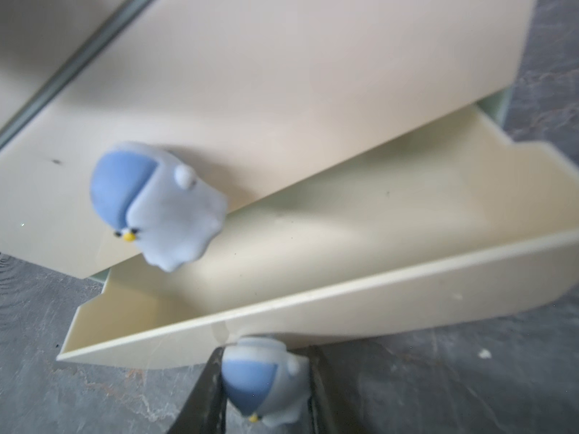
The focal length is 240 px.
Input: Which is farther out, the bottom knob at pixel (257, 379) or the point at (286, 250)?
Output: The point at (286, 250) is the more distant one.
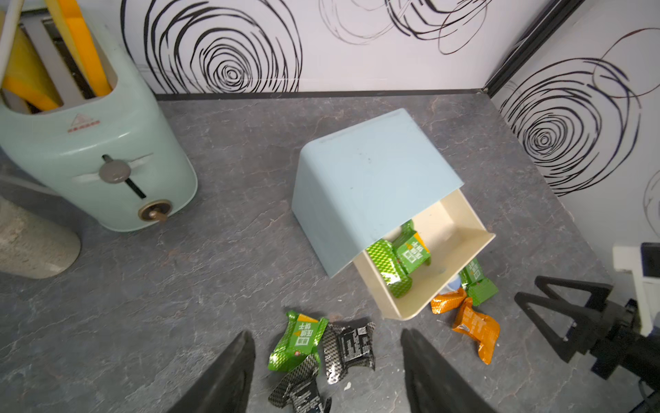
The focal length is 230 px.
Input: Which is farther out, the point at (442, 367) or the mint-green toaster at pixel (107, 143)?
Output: The mint-green toaster at pixel (107, 143) is the more distant one.
